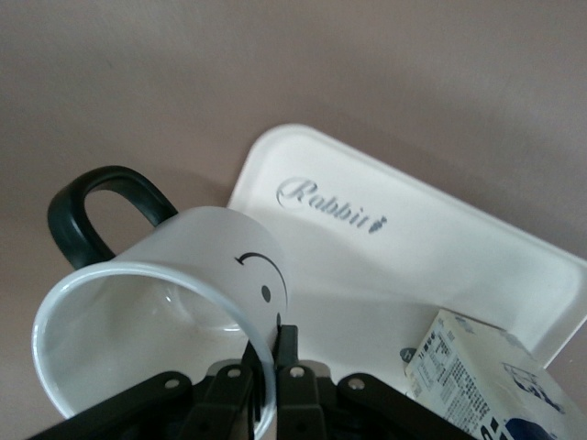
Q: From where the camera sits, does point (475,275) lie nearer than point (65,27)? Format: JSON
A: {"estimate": false}
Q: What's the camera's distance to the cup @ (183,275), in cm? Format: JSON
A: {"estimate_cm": 11.9}
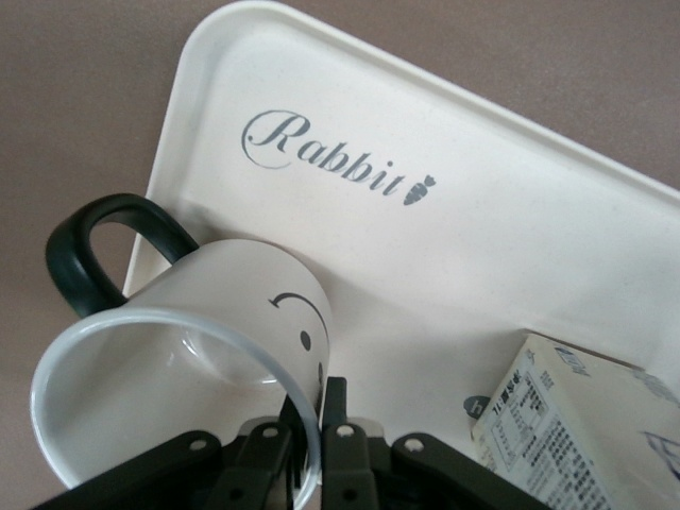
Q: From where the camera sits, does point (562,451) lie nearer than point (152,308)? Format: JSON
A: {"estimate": false}
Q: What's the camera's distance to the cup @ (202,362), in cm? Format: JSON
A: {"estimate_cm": 21.3}
